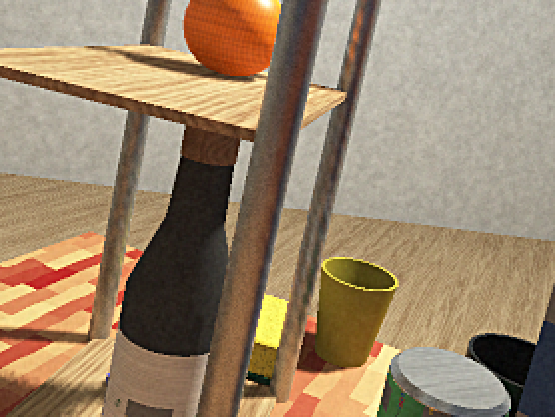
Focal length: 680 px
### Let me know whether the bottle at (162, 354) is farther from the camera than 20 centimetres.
Yes

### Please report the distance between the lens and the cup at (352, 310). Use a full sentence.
The distance from the camera to the cup at (352, 310) is 61.3 centimetres.

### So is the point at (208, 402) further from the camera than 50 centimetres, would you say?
No

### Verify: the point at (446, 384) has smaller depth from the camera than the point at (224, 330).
No

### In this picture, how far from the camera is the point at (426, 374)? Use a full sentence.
Relative to the camera, the point at (426, 374) sits at a depth of 42.1 centimetres.

